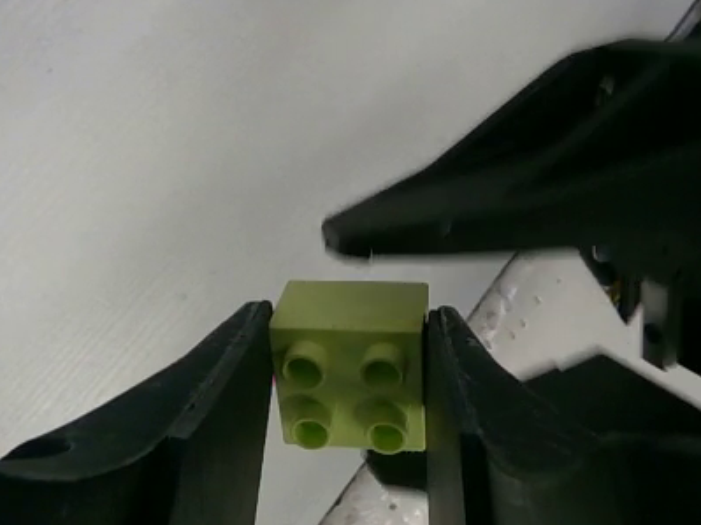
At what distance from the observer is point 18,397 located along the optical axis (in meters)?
0.277

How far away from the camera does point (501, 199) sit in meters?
0.120

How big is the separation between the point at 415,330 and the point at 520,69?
300 mm

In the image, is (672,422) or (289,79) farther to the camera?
(289,79)

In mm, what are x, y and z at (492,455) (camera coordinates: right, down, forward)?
(14, 19, 69)

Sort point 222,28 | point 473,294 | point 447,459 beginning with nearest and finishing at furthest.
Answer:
1. point 447,459
2. point 222,28
3. point 473,294

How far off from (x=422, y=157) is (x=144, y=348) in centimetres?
17.0

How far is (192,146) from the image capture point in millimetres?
295

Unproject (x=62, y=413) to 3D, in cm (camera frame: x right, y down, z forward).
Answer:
(-11.9, 6.2, 28.8)

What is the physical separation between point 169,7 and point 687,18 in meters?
0.371

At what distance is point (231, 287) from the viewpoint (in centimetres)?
31.8

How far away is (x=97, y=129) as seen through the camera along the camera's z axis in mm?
272

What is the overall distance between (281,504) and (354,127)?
197 mm

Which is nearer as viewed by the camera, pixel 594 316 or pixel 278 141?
pixel 278 141

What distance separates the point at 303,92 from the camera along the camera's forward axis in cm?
31.7

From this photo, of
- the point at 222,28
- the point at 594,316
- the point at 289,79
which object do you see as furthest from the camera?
the point at 594,316

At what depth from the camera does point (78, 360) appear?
0.942 ft

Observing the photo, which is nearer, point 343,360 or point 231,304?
point 343,360

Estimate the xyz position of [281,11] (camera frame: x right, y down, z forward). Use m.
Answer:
(-0.031, -0.112, 0.304)

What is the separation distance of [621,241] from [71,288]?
8.97 inches

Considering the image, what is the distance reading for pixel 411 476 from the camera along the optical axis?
0.165m

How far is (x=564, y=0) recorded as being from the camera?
15.65 inches

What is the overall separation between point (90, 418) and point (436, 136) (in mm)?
302
